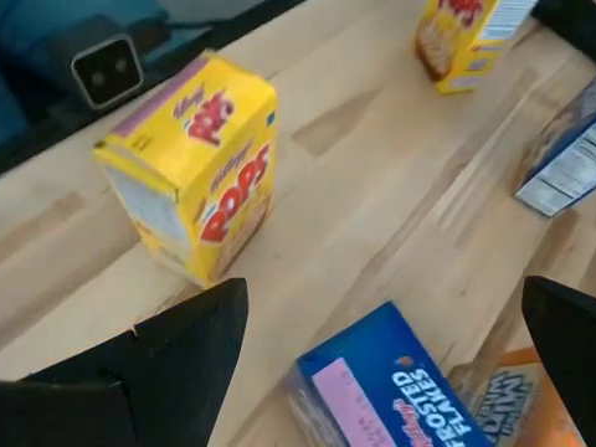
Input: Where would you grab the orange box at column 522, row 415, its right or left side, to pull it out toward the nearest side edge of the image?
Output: right
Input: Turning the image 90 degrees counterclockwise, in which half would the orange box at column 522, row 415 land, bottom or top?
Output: top
